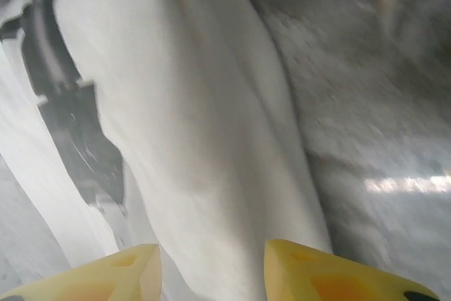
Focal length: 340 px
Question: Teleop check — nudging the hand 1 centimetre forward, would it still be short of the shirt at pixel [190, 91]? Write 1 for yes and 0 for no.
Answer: 1

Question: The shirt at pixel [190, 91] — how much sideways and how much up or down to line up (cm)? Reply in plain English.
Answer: That's 0.6 centimetres left and 3.9 centimetres up.

